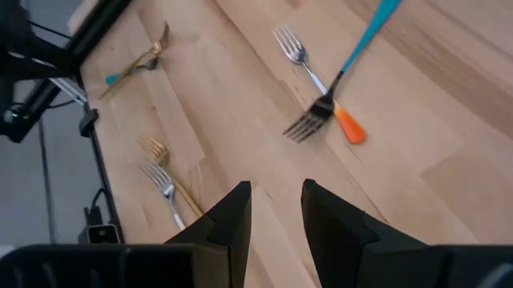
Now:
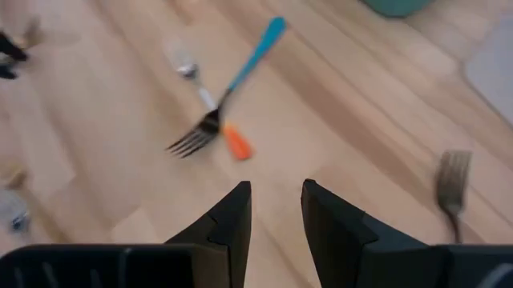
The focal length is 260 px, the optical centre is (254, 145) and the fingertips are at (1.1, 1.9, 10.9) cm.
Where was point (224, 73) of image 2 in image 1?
[335, 54]
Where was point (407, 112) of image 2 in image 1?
out of view
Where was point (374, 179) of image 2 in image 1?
out of view
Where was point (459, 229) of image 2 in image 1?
out of view
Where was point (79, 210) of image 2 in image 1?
[210, 186]
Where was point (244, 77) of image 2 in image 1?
[358, 56]
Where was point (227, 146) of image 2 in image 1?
[340, 129]
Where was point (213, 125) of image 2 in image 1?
[325, 108]
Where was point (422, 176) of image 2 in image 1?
out of view
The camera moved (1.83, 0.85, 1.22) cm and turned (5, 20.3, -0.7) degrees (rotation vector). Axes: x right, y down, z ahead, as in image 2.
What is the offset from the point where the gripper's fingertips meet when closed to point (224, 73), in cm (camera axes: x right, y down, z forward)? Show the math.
Match in image 1: (335, 54)
Lens distortion: small
With the camera's turn undone = (335, 54) rotated by (-5, -20.3, 0.7) degrees = (240, 83)
Disparity in x = 240 - 224 = 16 px
Pixels from centre = 240 - 254 = -14 px
Depth = (focal length * move right - pixels from centre * move ahead) / disparity = (260 * 1.83 - (-14) * 1.22) / 16 = (475.8 - (-17.08)) / 16 = 492.88 / 16 = 30.8 cm
Right of the camera = (x - centre x) * depth / focal length = (224 - 254) * 30.8 / 260 = -3.6 cm
Down from the camera = (y - centre y) * depth / focal length = (73 - 145) * 30.8 / 260 = -8.5 cm
Offset = (right, down, depth) - fingertips = (-3.6, -8.5, 30.8) - (1.1, 1.9, 10.9) = (-4.7, -10.4, 19.9) cm
Between the fingers? no
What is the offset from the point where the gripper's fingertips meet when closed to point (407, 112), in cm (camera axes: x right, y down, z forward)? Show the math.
Match in image 1: out of view, so can't triangulate
Depth ≈ 25.3 cm
Right of the camera ≈ 15.1 cm
Down from the camera ≈ -3.2 cm
Offset = (right, down, depth) - fingertips = (15.1, -3.2, 25.3) - (1.1, 1.9, 10.9) = (14.0, -5.1, 14.4) cm
Between the fingers? no
